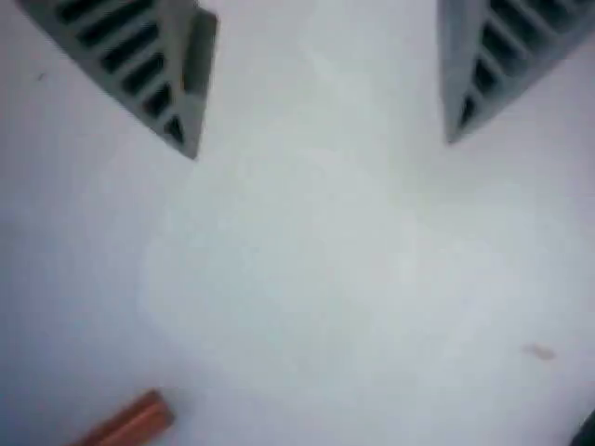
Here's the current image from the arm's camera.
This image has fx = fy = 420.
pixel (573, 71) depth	0.180 metres
